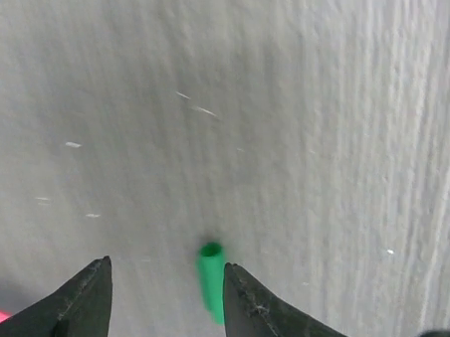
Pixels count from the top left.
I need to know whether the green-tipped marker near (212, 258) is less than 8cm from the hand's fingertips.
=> yes
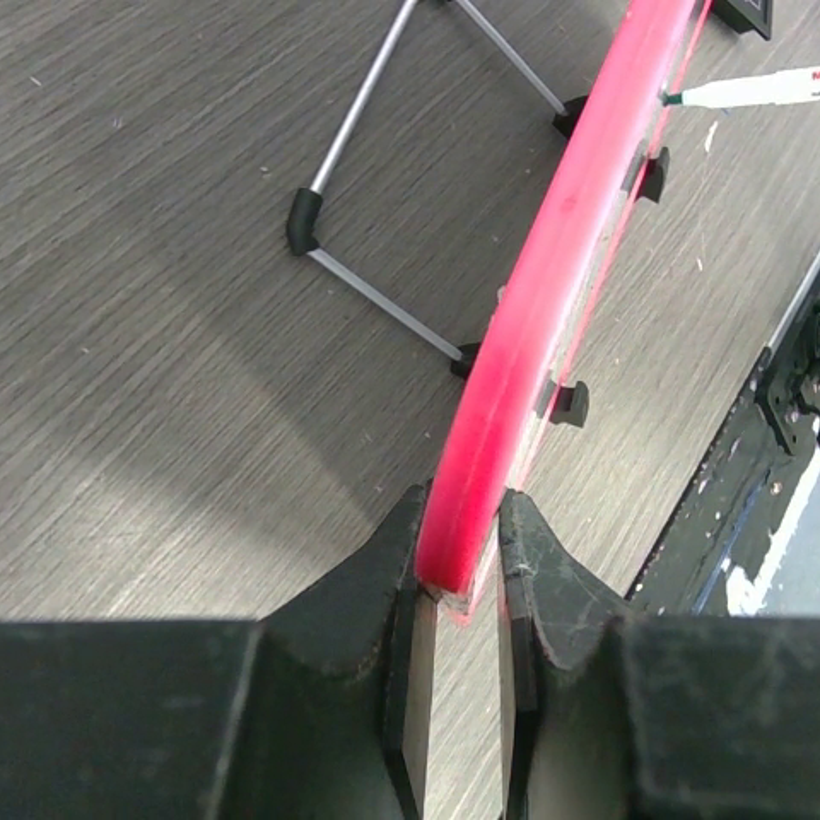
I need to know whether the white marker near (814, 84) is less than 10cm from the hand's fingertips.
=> no
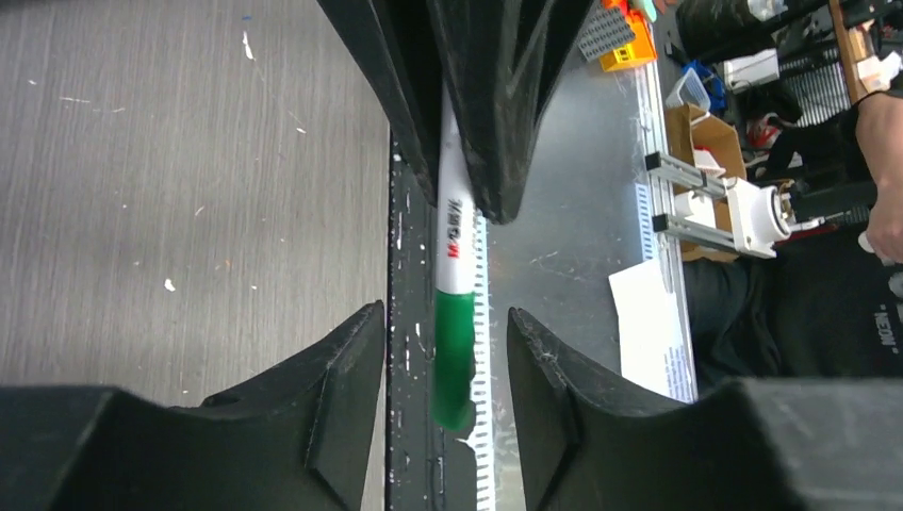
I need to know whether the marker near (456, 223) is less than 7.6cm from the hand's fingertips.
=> yes
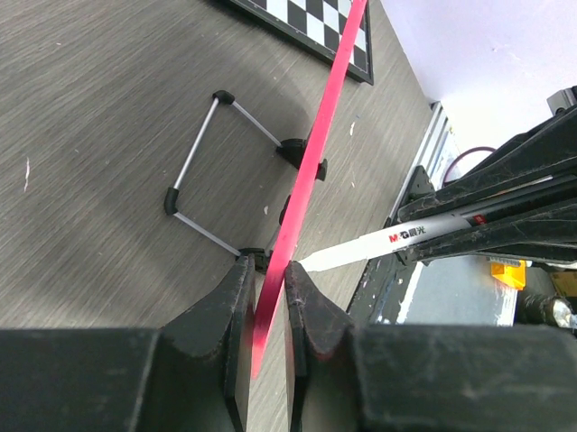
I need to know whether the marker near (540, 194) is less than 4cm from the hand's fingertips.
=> no
